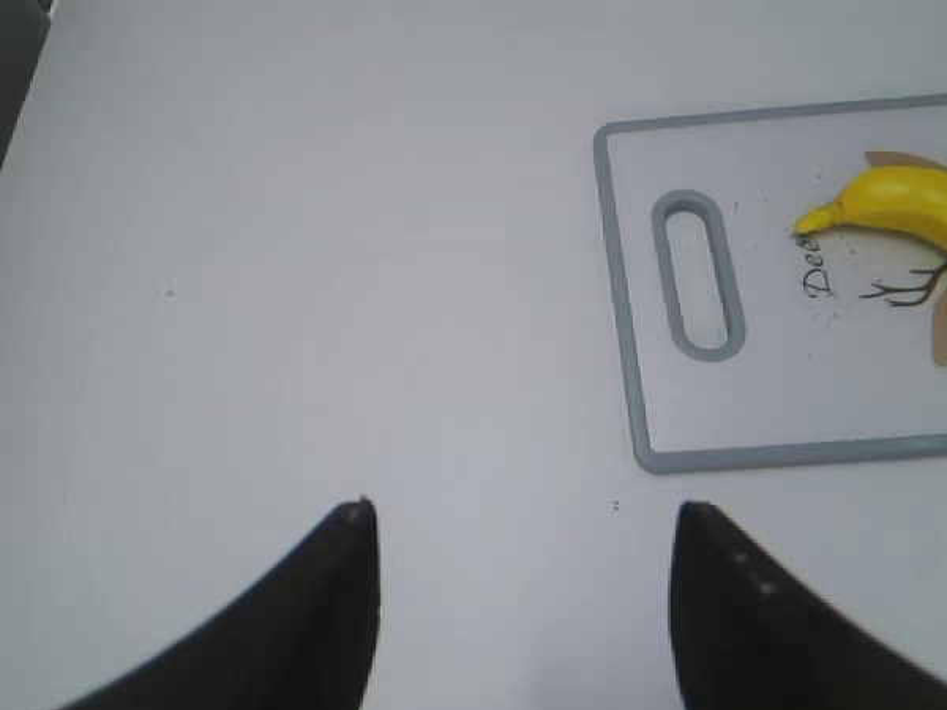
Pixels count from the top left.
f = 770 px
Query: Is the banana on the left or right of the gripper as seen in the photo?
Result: right
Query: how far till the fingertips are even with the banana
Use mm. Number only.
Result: 310
